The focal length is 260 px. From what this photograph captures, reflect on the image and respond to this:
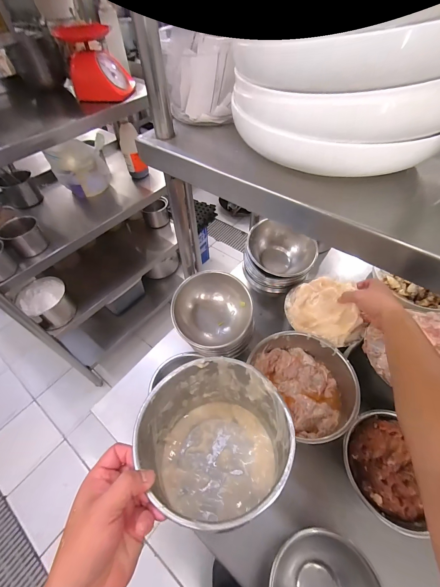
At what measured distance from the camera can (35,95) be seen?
91.9 cm

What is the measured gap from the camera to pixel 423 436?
11.63 inches

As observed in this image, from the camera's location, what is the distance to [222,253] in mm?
2061

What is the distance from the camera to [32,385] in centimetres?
141.6

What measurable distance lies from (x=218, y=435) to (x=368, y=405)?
0.333 metres

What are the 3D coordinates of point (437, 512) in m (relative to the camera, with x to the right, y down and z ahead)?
(0.204, 0.205, 0.246)

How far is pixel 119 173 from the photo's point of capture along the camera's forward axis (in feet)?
3.708

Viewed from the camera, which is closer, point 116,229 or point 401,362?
point 401,362

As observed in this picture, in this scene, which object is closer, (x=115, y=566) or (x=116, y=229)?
(x=115, y=566)

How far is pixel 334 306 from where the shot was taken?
54.1 cm

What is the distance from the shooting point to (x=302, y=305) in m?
0.573

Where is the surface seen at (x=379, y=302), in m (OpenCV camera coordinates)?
(0.270, 0.015, 0.444)

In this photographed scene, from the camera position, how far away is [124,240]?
1415 millimetres

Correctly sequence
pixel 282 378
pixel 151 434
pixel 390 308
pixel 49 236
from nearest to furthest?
pixel 151 434 → pixel 390 308 → pixel 282 378 → pixel 49 236

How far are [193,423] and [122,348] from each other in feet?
4.023

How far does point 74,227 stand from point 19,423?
1080 millimetres

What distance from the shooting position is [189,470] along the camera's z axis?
367 mm

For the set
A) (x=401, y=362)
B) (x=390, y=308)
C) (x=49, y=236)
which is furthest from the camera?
(x=49, y=236)

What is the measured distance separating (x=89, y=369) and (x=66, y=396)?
27.0 cm

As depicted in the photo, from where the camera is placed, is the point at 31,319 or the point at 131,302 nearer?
the point at 31,319

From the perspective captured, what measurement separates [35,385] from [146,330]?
24.86 inches

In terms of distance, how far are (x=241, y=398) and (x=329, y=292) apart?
0.303 metres

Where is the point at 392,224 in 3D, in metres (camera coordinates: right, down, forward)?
(0.190, -0.075, 0.289)
